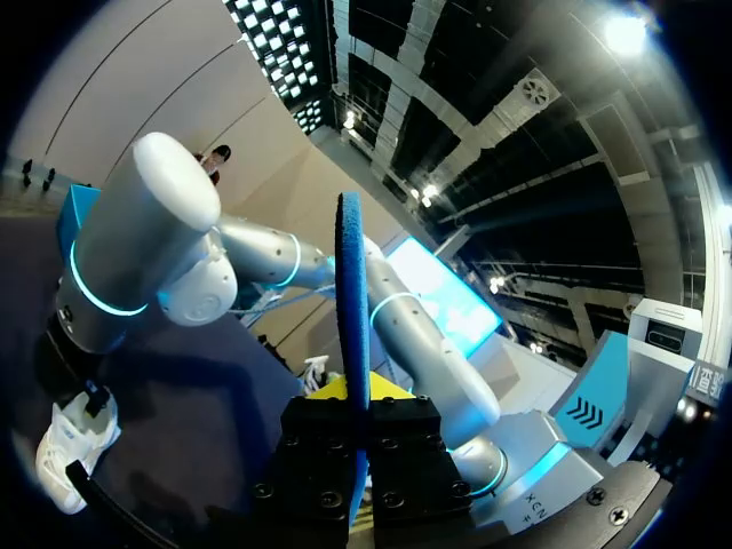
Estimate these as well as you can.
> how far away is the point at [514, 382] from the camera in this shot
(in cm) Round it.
224 cm.
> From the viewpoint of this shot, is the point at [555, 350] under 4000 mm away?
No.
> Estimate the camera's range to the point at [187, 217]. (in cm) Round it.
13 cm.
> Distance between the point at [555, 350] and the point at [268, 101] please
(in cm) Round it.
926 cm.
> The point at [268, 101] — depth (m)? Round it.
1.77 m.
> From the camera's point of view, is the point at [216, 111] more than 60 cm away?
Yes.
